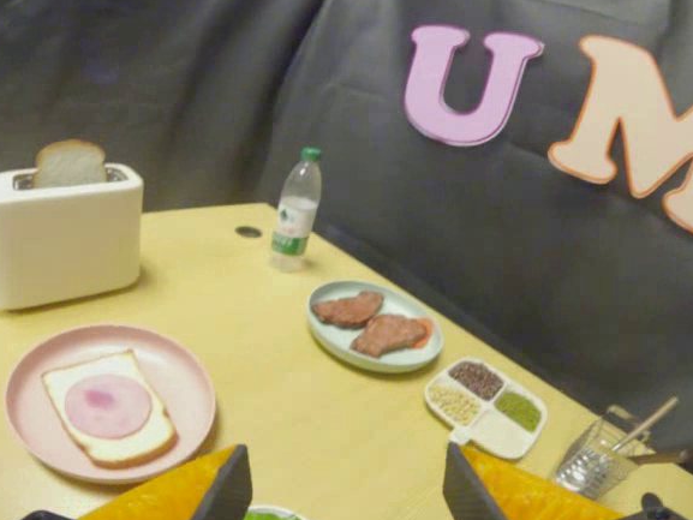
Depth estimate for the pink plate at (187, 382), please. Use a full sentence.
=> The z-distance from the camera to the pink plate at (187, 382) is 0.359 m.
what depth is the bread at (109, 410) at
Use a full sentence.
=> In camera coordinates, the bread at (109, 410) has a depth of 0.277 m.
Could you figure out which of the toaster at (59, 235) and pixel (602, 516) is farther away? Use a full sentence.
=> Depth comparison of the toaster at (59, 235) and pixel (602, 516): the farther is the toaster at (59, 235).
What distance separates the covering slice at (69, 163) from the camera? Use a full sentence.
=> In this image, the depth of the covering slice at (69, 163) is roughly 0.376 m.
